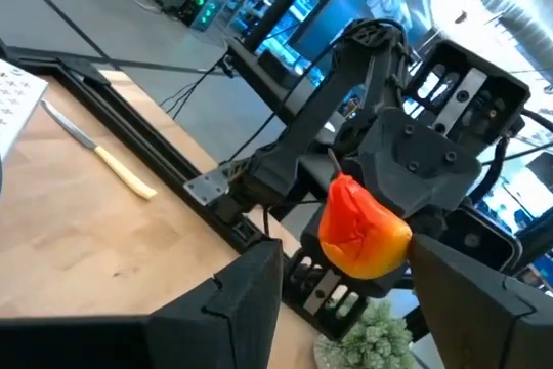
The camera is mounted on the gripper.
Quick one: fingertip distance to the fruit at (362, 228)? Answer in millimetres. 8 millimetres away.
